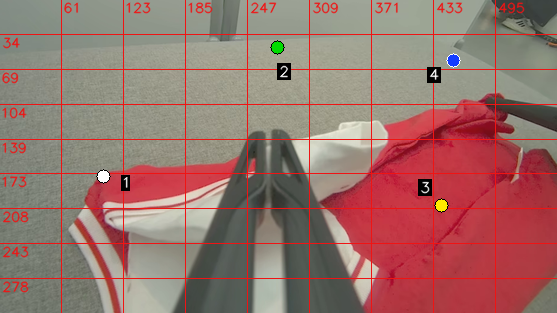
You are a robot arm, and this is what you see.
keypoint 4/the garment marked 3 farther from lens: keypoint 4
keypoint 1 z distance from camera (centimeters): 18.6
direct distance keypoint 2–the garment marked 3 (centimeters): 30.0
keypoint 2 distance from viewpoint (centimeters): 42.9
